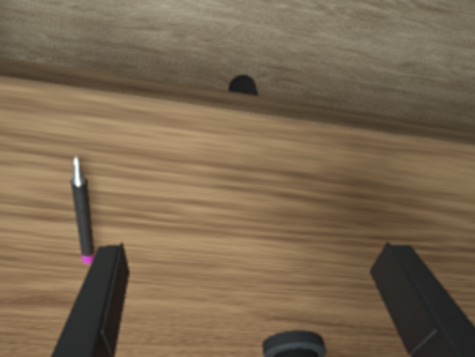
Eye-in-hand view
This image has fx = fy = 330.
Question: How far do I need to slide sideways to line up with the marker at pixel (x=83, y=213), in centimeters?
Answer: left: 11.1 cm

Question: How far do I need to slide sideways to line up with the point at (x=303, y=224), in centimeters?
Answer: right: 8.0 cm

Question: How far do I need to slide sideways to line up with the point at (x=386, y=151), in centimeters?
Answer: right: 12.3 cm

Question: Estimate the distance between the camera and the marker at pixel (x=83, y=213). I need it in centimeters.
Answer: 27.0 cm

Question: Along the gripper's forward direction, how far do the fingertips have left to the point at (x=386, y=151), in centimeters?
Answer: 14.1 cm

